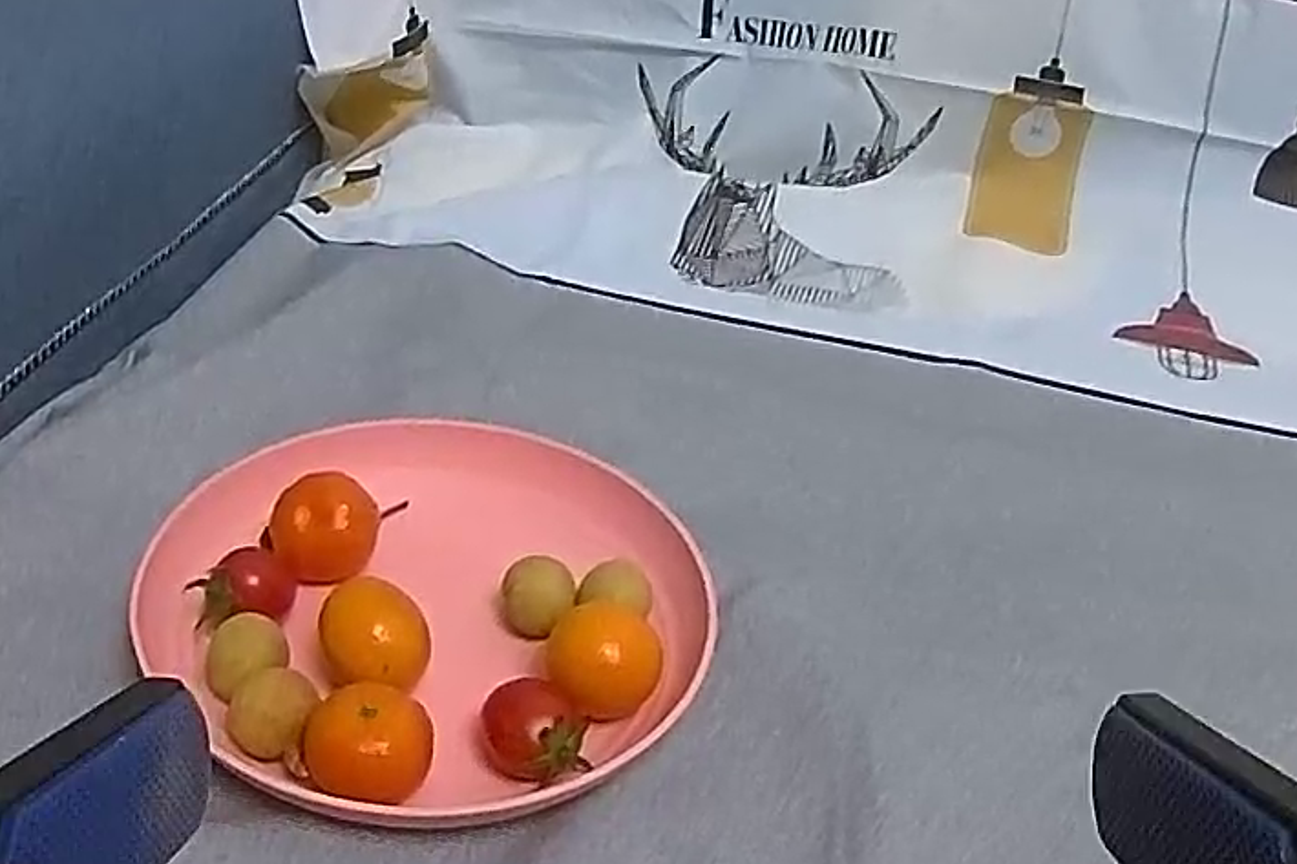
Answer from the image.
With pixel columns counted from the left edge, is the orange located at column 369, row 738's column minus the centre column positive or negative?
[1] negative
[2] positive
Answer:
[1]
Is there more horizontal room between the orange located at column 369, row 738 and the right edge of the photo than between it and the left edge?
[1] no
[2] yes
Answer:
[2]
